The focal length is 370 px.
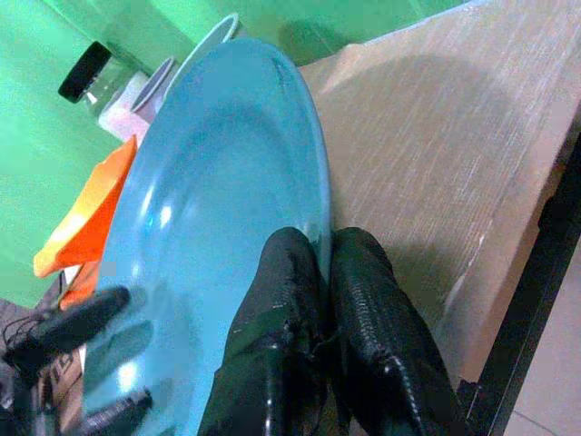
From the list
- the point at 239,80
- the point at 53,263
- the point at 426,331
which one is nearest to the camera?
the point at 426,331

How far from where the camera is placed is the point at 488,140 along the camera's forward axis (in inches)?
5.55

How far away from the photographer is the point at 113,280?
0.784ft

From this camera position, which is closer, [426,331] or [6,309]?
[426,331]

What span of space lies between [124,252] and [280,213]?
0.15m

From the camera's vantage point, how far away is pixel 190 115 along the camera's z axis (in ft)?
0.67

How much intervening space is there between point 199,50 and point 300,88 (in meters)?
0.19

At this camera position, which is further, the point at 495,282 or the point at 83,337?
the point at 83,337

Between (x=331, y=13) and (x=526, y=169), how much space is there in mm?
177

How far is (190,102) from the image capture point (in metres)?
0.20

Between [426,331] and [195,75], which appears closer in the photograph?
[426,331]

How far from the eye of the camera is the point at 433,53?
0.641 ft

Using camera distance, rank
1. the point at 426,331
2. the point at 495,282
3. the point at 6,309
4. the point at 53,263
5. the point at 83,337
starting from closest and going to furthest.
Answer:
the point at 426,331
the point at 495,282
the point at 83,337
the point at 53,263
the point at 6,309

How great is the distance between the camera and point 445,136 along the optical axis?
158 millimetres

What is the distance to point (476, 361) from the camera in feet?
0.36

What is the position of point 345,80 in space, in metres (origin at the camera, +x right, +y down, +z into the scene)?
(0.036, -0.091, 0.247)

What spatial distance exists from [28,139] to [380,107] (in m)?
0.57

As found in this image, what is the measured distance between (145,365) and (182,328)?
0.04 metres

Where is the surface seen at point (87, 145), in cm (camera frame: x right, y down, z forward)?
(-32.6, -11.0, 58.4)

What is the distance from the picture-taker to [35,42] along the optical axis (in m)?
0.52

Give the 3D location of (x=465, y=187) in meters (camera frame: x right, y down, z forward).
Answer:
(0.065, -0.010, 0.137)

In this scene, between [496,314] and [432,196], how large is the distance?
5.2cm

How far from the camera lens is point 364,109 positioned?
212 millimetres
